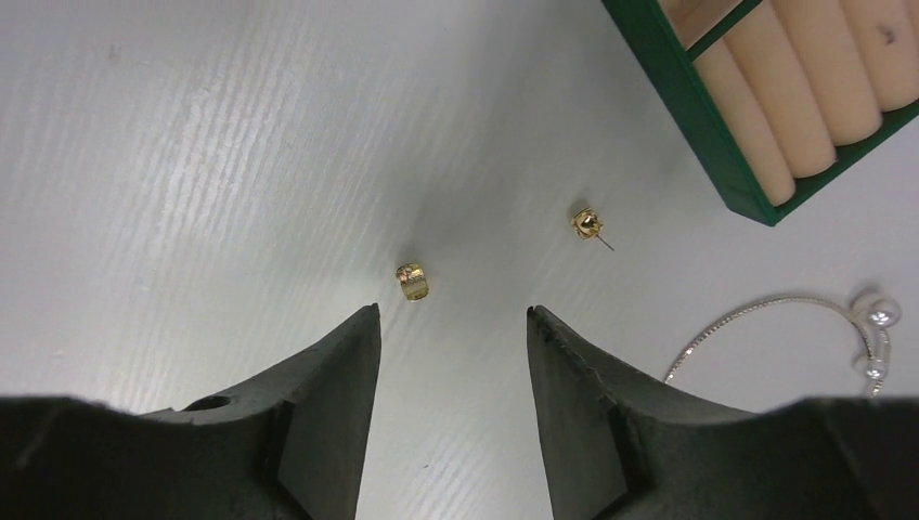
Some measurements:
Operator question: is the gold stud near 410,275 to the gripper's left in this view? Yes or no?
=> yes
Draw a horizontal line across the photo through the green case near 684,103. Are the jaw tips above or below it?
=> The jaw tips appear below the green case near 684,103 in the photo.
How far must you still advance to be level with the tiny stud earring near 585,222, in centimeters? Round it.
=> Looks like 4 cm.
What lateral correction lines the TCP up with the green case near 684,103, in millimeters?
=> For the green case near 684,103: 74 mm right.
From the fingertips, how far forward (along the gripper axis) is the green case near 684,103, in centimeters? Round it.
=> Something like 5 cm.
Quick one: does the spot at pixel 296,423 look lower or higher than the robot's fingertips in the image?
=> In the image, the spot at pixel 296,423 appears lower than the robot's fingertips.
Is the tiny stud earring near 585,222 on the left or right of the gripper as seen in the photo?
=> The answer is right.
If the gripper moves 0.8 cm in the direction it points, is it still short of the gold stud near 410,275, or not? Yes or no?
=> yes
